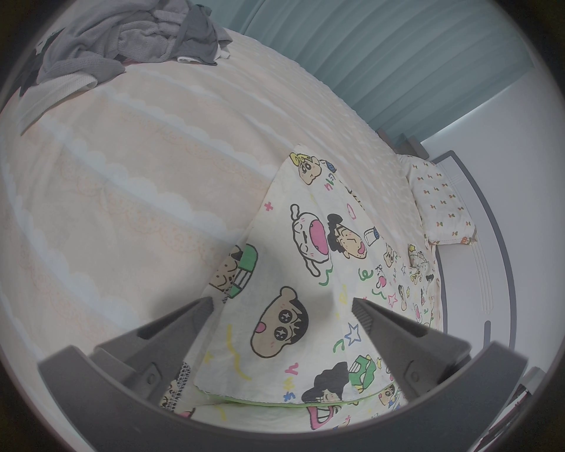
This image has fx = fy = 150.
Q: Please give distance of the surface at [376, 126] from the surface at [249, 320]. A rough figure will do.
A: 1617 mm
Q: how far the surface at [278, 132] from the surface at [339, 261]
A rough figure will do.
A: 180 mm
Q: I'd like to know which is nearer the camera: the surface at [278, 132] or the surface at [339, 261].
A: The surface at [339, 261]
Q: The surface at [249, 320] vs the surface at [312, 124], which is nearer the lens?
A: The surface at [249, 320]
Q: Does the camera see the surface at [376, 126] from a shorter distance than the surface at [282, 262]? Yes or no?
A: No
Q: depth from camera for the surface at [382, 235]
A rough figure will do.
A: 240 mm
